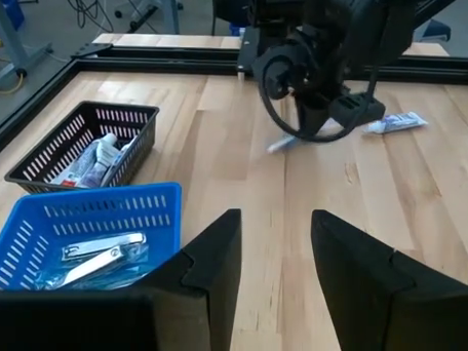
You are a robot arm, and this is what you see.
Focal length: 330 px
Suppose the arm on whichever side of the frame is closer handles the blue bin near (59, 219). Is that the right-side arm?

No

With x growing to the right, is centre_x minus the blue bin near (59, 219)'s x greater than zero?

Yes

